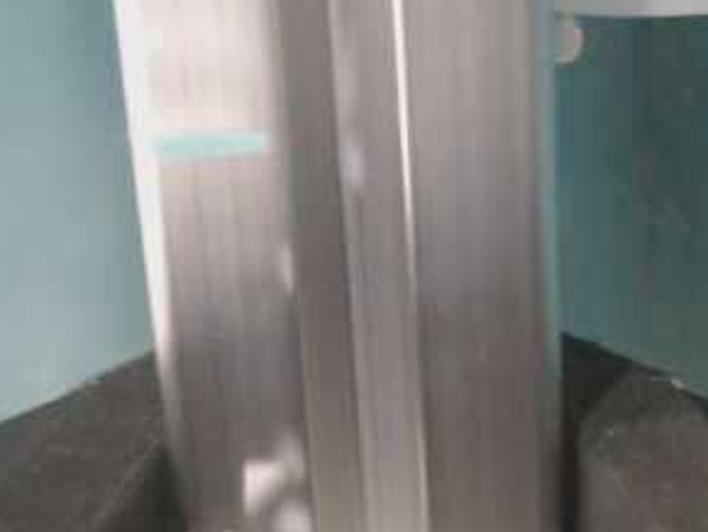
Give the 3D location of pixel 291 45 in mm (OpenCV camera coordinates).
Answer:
(-4, -15, 106)

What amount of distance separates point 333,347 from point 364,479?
0.033 feet

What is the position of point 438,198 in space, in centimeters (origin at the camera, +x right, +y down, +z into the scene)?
(0.6, -0.5, 10.8)

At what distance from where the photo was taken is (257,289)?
0.110 m

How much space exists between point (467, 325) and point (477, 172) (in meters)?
0.011

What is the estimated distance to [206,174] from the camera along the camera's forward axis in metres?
0.108

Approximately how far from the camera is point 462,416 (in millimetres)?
112

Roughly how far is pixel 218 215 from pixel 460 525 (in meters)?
0.028

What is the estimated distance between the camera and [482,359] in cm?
11.1

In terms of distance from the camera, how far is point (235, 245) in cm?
10.9

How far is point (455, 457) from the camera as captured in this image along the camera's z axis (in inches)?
4.44

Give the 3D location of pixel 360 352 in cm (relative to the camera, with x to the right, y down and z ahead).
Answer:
(0.0, 0.6, 11.1)

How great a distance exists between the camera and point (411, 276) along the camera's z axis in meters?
0.110

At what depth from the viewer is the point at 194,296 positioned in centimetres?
11.0

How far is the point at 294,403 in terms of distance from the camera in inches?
4.42
